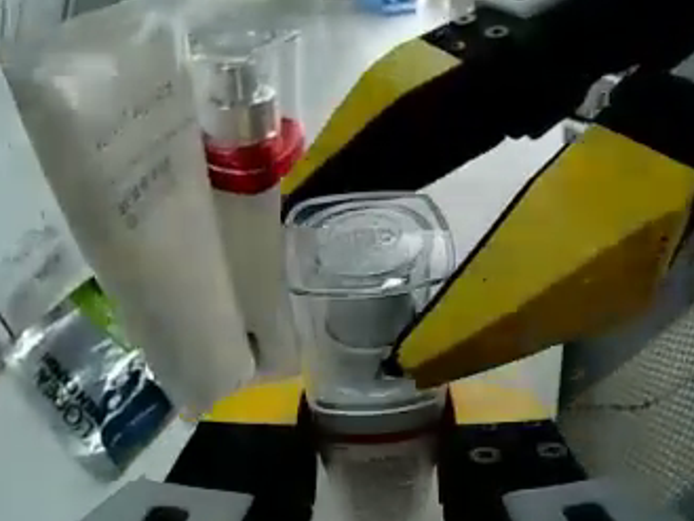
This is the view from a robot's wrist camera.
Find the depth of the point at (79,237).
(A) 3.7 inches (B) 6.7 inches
(A)
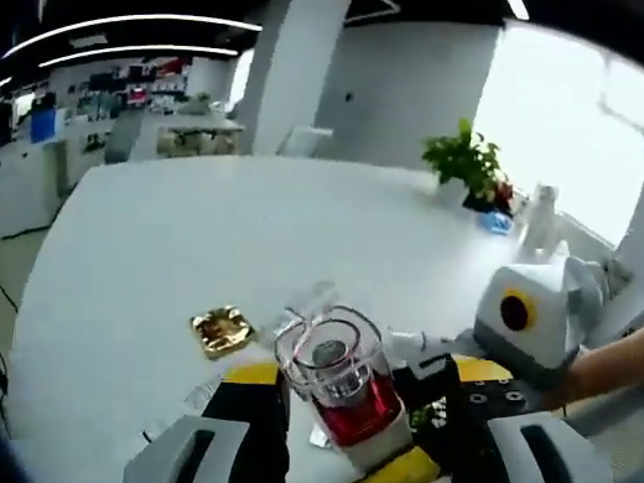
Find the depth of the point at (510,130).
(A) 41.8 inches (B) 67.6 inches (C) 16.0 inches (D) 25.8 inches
(B)
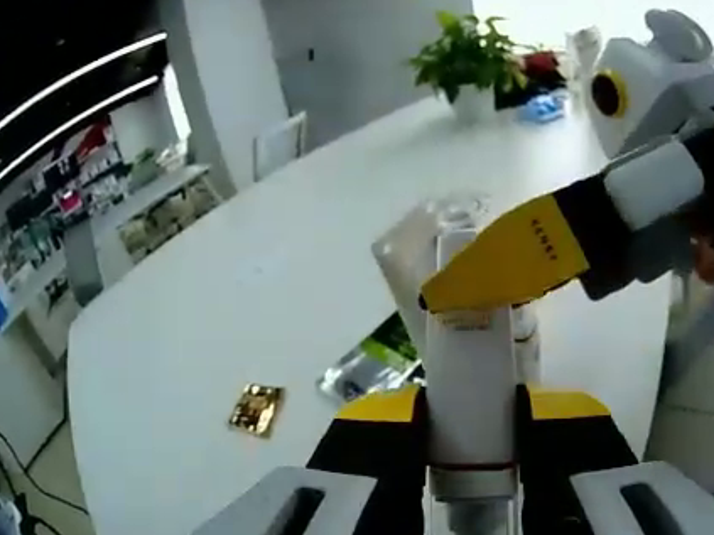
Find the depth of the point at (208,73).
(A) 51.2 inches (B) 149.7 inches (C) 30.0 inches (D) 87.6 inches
(D)
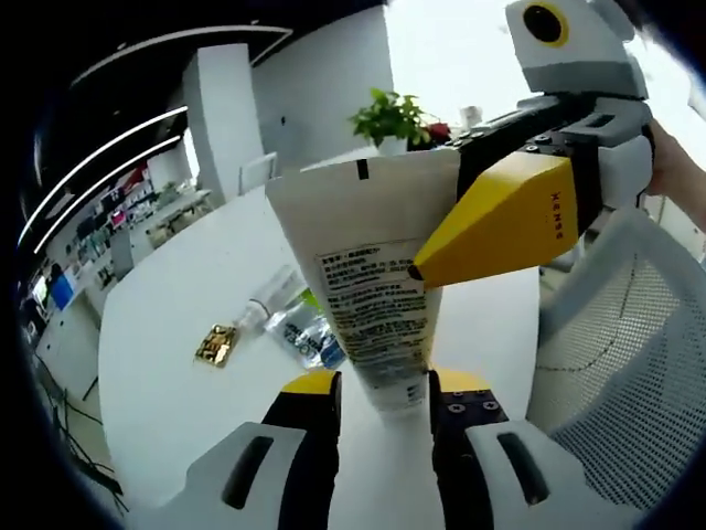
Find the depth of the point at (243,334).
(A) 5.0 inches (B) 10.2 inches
(B)
